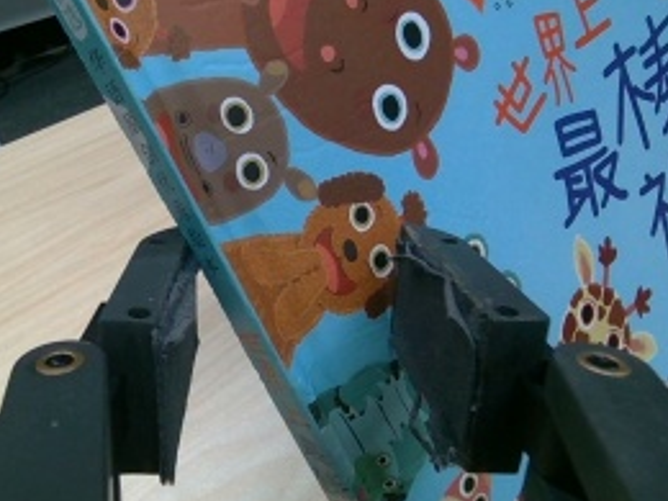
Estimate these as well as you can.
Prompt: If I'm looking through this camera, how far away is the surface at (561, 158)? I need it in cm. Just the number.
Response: 13.9

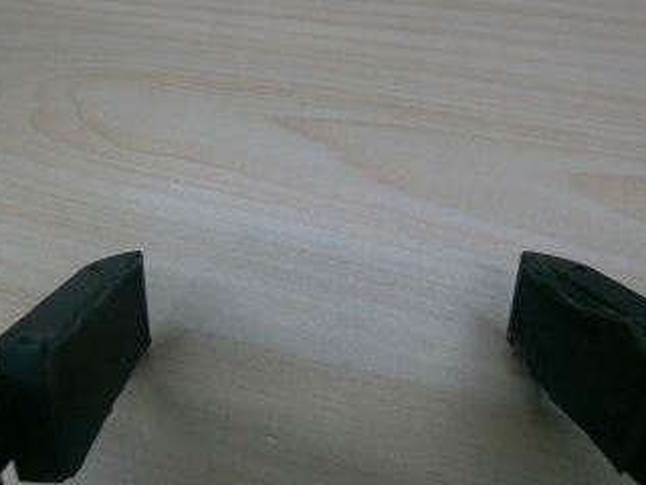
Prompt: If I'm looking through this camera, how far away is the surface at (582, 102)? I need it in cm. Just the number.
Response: 14.6

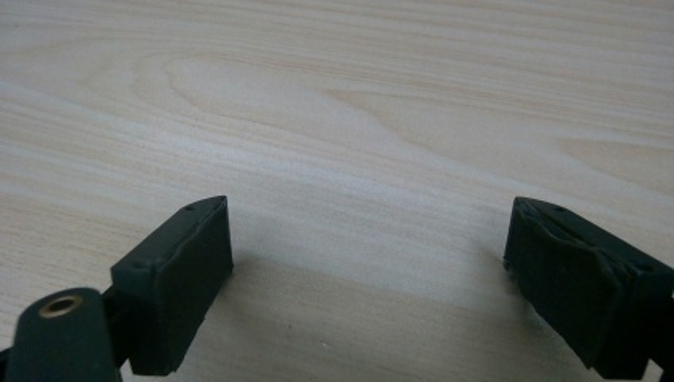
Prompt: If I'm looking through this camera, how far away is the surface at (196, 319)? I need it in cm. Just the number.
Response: 7.1

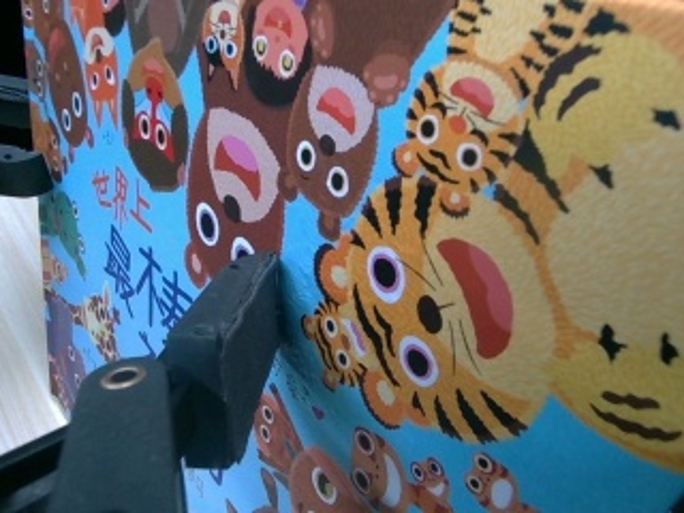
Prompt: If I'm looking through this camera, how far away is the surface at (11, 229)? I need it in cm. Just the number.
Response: 41.2

